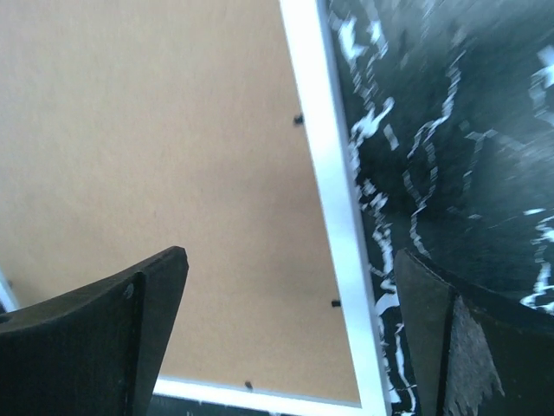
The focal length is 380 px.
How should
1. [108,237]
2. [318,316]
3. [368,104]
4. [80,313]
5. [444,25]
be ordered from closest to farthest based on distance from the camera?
[80,313]
[444,25]
[368,104]
[318,316]
[108,237]

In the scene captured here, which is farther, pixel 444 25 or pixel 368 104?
pixel 368 104

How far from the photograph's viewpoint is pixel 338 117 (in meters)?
0.18

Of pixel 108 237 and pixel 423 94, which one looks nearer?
pixel 423 94

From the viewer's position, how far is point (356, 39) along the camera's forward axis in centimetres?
16.7

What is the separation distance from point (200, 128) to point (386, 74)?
10.1cm

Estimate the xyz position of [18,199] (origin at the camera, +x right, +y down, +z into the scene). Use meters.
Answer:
(-0.192, -0.006, 0.295)

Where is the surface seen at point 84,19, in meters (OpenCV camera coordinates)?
(-0.103, -0.102, 0.211)

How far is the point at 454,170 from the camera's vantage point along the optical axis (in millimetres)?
170

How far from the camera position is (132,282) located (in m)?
0.11

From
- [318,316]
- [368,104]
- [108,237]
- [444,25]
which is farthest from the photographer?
[108,237]

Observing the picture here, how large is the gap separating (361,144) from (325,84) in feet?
0.11

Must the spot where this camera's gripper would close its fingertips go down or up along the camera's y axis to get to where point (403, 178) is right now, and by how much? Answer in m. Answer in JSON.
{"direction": "up", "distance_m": 0.034}

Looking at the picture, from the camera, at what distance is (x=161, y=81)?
0.676 ft

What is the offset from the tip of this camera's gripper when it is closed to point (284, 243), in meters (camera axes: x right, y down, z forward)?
(0.000, 0.001, 0.065)

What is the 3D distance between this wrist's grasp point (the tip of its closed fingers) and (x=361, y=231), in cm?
6.6

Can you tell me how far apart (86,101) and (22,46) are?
5.2 centimetres

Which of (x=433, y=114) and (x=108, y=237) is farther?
(x=108, y=237)

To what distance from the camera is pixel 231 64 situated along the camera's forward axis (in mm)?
186

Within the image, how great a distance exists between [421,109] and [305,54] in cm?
5.9

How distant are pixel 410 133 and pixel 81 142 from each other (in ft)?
0.66

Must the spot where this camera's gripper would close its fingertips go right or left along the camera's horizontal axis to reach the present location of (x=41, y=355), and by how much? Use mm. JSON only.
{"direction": "left", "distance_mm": 48}

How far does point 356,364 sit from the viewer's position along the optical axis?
0.23 m

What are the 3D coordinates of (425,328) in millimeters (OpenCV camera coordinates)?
(44, 36, 108)

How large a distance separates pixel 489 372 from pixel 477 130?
122 mm

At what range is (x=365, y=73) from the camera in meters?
0.17

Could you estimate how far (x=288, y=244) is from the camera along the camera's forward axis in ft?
0.70
